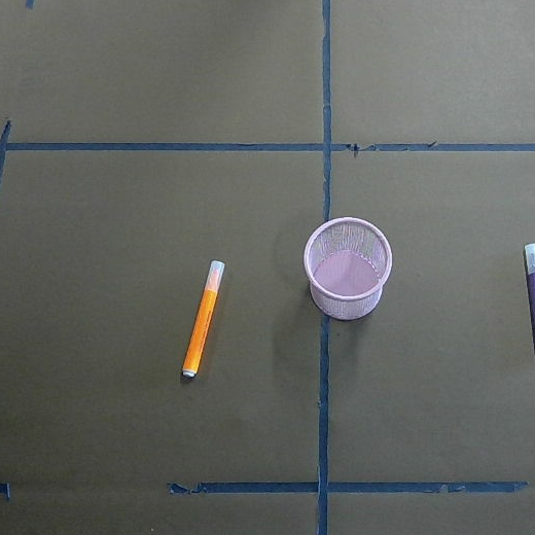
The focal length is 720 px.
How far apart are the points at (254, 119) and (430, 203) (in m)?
0.25
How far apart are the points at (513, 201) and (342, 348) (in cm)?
27.6
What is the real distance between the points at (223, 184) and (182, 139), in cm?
8.1
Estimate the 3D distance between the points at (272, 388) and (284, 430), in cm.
4.8
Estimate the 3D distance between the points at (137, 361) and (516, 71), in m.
0.59
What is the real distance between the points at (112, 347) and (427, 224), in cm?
39.0
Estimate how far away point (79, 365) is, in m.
0.80
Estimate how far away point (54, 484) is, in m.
0.76
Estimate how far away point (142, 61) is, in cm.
94.1
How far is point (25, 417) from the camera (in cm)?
78.0
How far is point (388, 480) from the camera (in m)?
0.76
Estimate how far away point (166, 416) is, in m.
0.79
